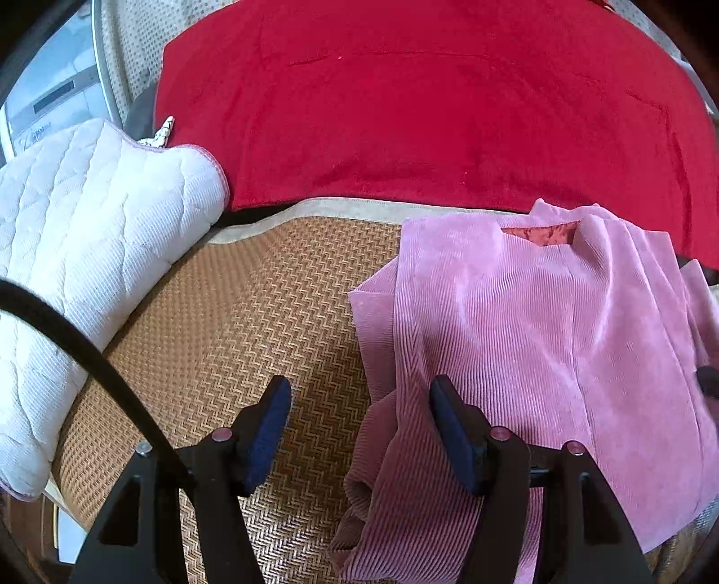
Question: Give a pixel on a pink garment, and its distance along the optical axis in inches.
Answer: (530, 324), 5.5 inches

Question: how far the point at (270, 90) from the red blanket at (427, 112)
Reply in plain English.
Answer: approx 10.3 inches

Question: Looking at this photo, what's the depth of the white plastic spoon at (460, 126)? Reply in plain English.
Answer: I don't see a white plastic spoon.

